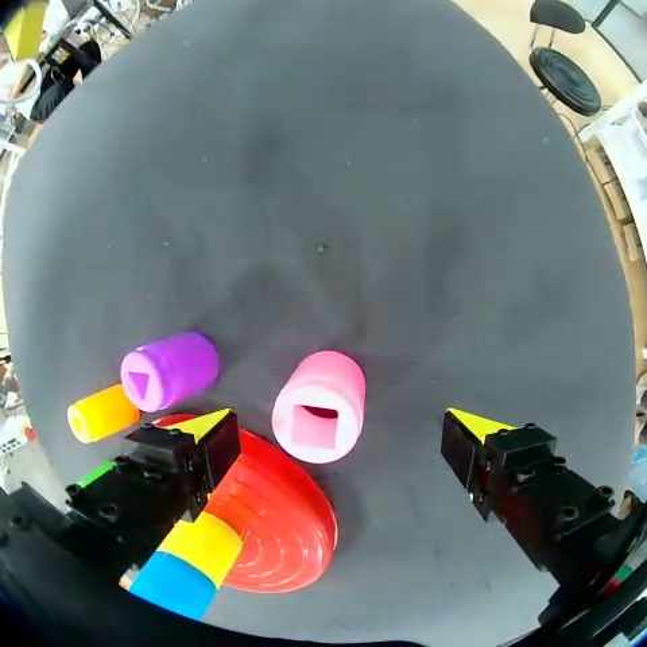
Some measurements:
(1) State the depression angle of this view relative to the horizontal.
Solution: 81°
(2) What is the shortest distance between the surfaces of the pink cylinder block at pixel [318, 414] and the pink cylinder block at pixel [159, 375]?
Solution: 5.1 centimetres
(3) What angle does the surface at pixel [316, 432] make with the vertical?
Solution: 69°
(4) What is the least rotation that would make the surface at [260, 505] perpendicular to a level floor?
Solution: 86°
